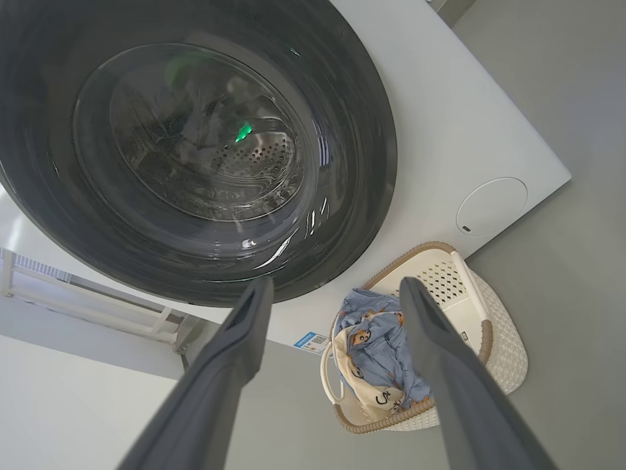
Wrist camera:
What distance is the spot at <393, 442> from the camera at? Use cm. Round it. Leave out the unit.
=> 54
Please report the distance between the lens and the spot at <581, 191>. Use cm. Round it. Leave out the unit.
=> 44
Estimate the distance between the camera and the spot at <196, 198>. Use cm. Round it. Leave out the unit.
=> 49
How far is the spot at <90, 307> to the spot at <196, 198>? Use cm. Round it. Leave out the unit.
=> 154
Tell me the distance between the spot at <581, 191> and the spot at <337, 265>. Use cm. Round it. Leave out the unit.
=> 37
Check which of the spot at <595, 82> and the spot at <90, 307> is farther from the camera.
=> spot at <90, 307>
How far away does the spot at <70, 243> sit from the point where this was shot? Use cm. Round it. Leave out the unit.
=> 47
